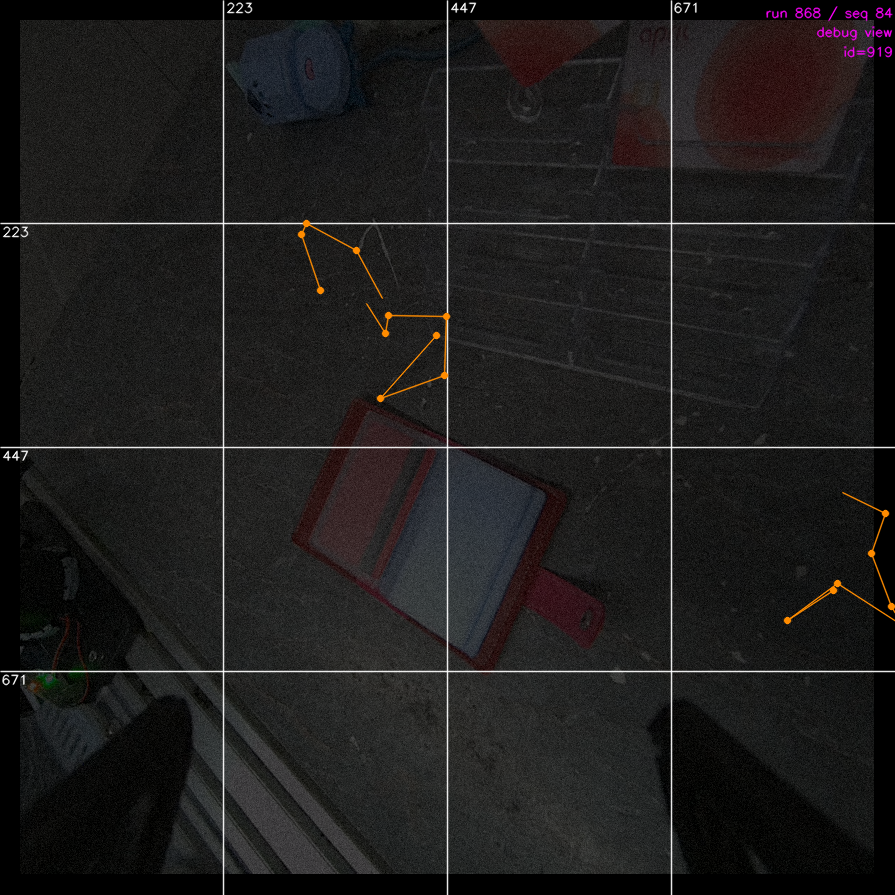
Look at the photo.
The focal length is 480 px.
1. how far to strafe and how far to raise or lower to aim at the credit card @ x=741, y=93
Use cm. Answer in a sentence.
Centering the claw on the credit card @ x=741, y=93 means moving it 13.4 cm to the right and 12.1 cm up.
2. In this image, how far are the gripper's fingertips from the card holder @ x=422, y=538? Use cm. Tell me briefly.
Distance from the fingertips to the card holder @ x=422, y=538: 20.0 cm.
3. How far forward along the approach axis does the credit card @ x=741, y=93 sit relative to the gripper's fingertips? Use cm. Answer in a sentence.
Counting only the direction the gripper points, the credit card @ x=741, y=93 is ahead of the jaw tips by 17.6 cm.
